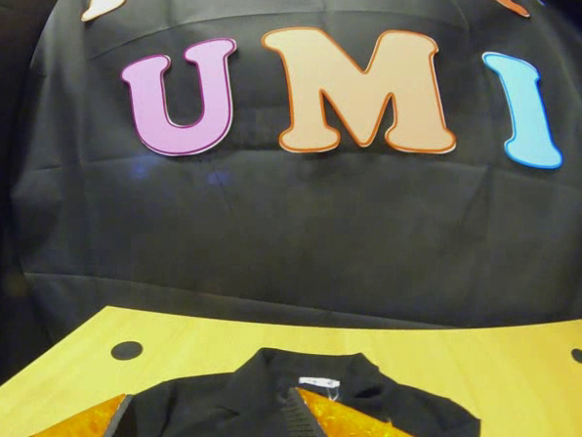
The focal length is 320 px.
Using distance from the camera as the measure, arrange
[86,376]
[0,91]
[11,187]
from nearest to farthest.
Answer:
[86,376] → [0,91] → [11,187]

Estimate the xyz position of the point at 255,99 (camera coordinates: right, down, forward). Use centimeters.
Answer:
(-5.7, -28.7, 63.8)

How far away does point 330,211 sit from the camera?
65.1 centimetres

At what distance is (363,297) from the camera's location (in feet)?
2.155

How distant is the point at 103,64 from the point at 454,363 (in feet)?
3.434

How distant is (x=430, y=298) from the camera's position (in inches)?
24.76

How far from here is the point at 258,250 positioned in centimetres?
68.5

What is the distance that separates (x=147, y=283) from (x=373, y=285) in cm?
54.1

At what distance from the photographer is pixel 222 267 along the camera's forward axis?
0.702 meters

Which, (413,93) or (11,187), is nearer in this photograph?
(413,93)

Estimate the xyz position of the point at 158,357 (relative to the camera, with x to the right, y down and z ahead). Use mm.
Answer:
(-189, 229, 402)

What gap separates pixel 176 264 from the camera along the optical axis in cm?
71.7

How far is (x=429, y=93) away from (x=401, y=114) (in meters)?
0.091

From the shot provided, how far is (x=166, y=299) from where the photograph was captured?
0.732m

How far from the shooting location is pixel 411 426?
26.9cm

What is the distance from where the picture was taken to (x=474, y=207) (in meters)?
0.592

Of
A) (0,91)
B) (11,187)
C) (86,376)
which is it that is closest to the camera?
(86,376)

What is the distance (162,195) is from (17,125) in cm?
55.8

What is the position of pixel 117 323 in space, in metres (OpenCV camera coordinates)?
(-0.311, 0.209, 0.493)

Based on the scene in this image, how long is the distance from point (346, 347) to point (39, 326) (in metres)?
0.977

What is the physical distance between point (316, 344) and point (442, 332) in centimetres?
24.1

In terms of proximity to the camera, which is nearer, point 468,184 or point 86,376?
point 86,376

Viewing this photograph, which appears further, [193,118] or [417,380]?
[193,118]
